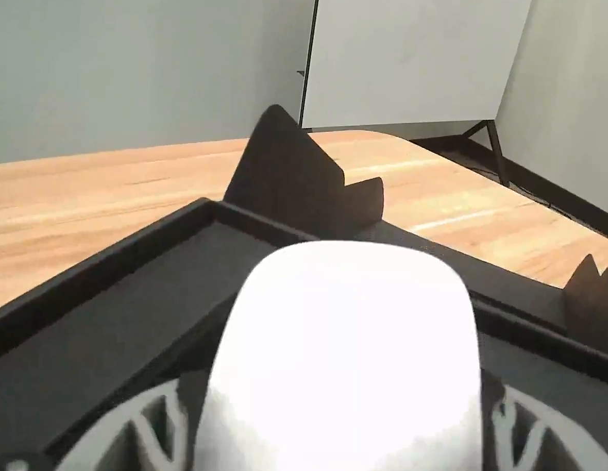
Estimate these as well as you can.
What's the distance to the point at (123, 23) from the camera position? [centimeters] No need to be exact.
Roughly 171 cm
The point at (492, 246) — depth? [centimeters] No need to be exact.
Roughly 58 cm
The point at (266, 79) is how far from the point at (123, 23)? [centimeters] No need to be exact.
Roughly 61 cm
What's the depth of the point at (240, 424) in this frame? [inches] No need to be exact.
Roughly 4 in
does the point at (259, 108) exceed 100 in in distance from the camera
No
